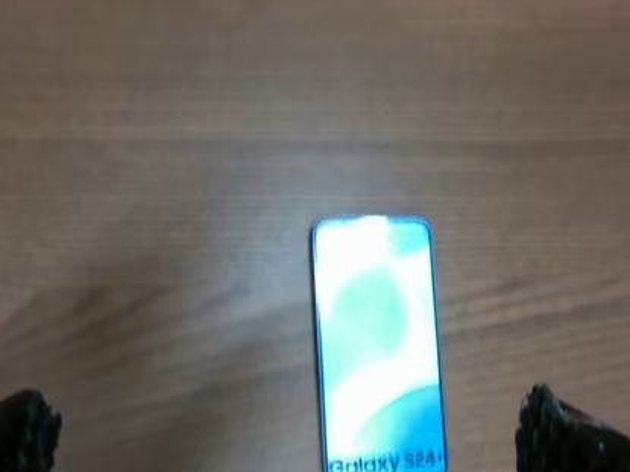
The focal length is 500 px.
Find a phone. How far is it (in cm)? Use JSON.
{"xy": [377, 342], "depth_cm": 29.8}
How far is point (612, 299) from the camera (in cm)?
33.4
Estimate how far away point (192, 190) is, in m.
0.30
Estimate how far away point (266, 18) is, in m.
0.32
